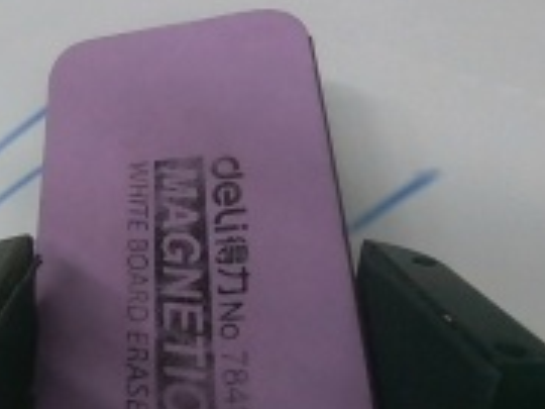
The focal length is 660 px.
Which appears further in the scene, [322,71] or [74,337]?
[322,71]

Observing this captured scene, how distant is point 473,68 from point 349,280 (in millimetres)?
86

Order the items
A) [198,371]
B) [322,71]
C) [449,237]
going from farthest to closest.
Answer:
[322,71], [449,237], [198,371]

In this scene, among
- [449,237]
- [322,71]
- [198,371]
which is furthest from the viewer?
[322,71]

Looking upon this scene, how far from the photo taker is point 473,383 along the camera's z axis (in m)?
0.072

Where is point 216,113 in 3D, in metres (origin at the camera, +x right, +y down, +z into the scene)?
(-0.009, -0.014, 0.102)

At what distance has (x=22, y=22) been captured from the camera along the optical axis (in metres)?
0.173

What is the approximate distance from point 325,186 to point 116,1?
10.7 cm

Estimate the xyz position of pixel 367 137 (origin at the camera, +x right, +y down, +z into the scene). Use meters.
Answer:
(0.019, -0.014, 0.150)

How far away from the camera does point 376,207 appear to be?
141 mm

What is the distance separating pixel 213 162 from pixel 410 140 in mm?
64

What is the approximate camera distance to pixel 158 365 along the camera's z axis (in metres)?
0.082

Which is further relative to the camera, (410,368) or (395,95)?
(395,95)

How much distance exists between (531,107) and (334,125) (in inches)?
1.55

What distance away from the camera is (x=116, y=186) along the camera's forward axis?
0.095 metres

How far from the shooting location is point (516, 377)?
0.069 meters

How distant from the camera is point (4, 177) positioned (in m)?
0.147

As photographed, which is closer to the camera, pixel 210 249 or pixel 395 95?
pixel 210 249

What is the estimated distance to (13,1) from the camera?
7.00 inches

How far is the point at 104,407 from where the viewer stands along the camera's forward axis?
0.261 feet

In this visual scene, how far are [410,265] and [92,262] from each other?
0.140 ft

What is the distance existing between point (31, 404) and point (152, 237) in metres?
0.028

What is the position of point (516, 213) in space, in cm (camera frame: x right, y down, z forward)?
(4.5, 0.2, 13.9)
